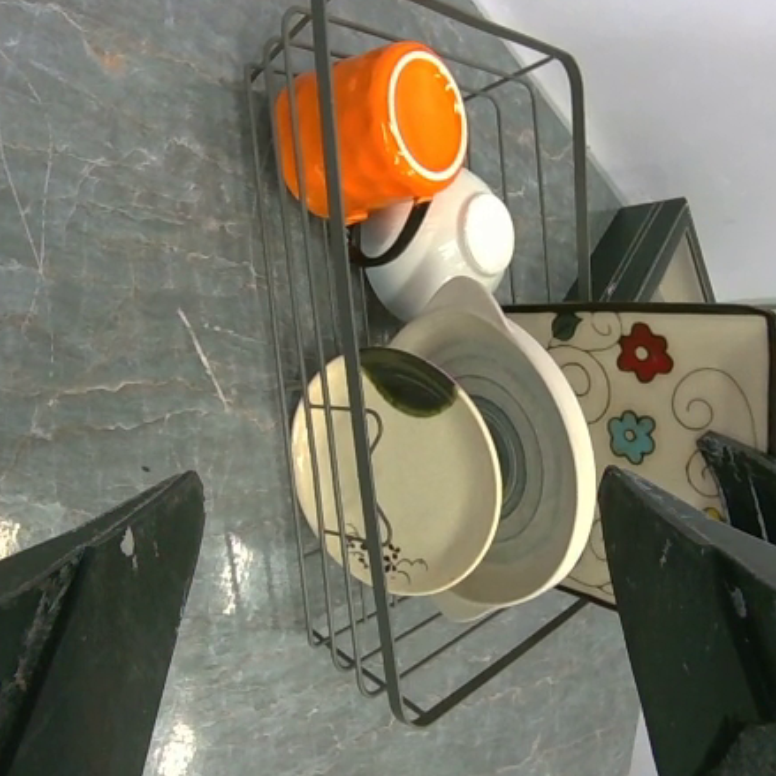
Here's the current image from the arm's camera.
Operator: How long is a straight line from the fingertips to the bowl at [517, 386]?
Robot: I'd put it at 24.1 cm.
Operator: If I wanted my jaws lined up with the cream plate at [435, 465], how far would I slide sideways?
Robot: 1.8 cm right, more or less.
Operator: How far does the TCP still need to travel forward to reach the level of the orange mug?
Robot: 27.1 cm from the fingertips.
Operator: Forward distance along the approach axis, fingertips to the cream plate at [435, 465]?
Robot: Roughly 14.1 cm.
